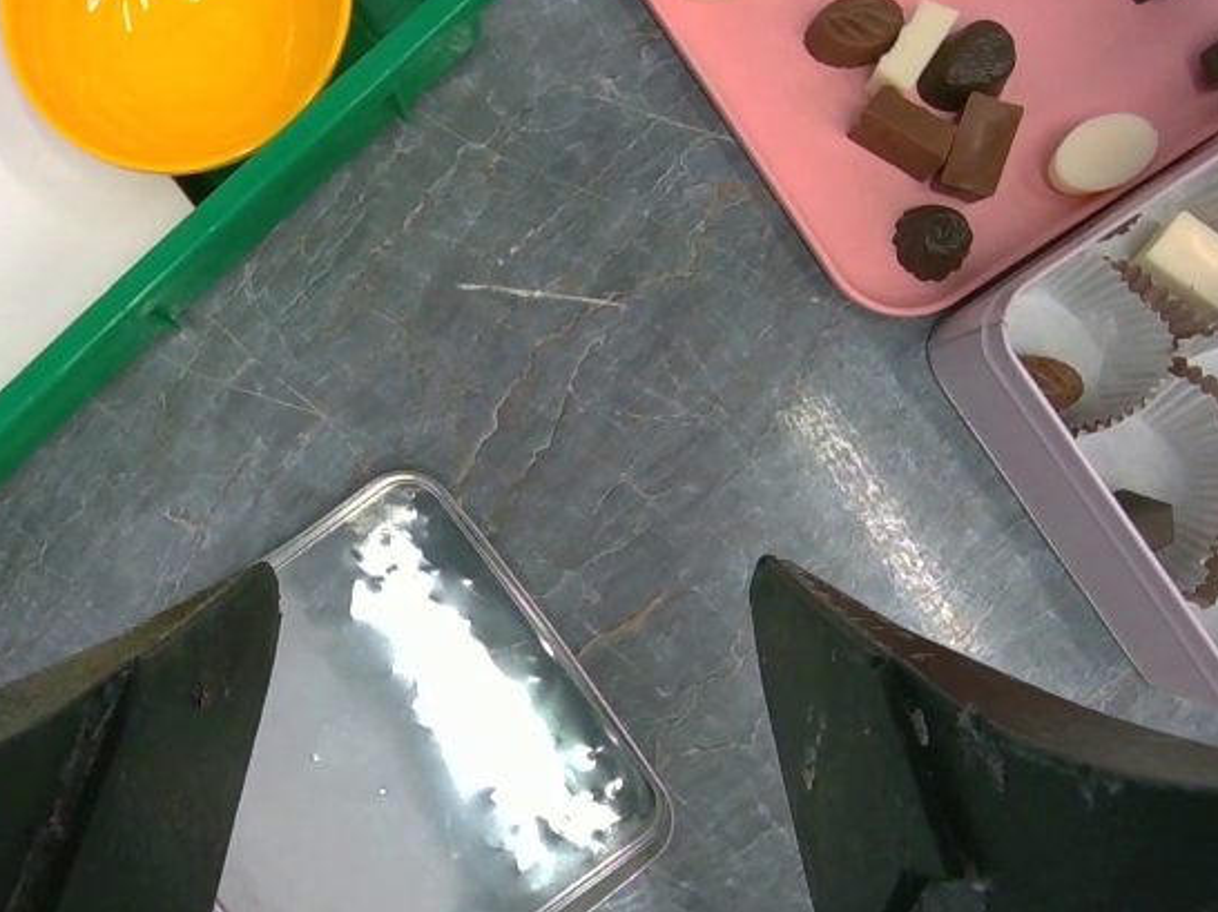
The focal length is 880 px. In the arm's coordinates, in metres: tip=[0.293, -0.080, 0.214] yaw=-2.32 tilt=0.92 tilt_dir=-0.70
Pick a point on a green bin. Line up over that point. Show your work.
Green bin: pixel (418, 21)
Going straight down, the gripper lands at: (554, 537)
Gap right in the picture ≈ -0.042 m
Gap up in the picture ≈ 0.176 m
Picture right, in the arm's axes = (cos(yaw), sin(yaw)) = (cos(-2.32), sin(-2.32)) = (-0.681, -0.732)
Picture up, in the arm's axes = (-sin(yaw), cos(yaw)) = (0.732, -0.681)
Move = gap right * picture right + gap up * picture up = -0.042 * (-0.681, -0.732) + 0.176 * (0.732, -0.681) = (0.157, -0.089) m
New position = tip + move = (0.293, -0.080) + (0.157, -0.089) = (0.450, -0.169) m
Distance to move = sqrt(0.157^2 + (-0.089)^2) = 0.180 m
Lined up already (within 0.02 m)? 0.180 >= 0.02, so no
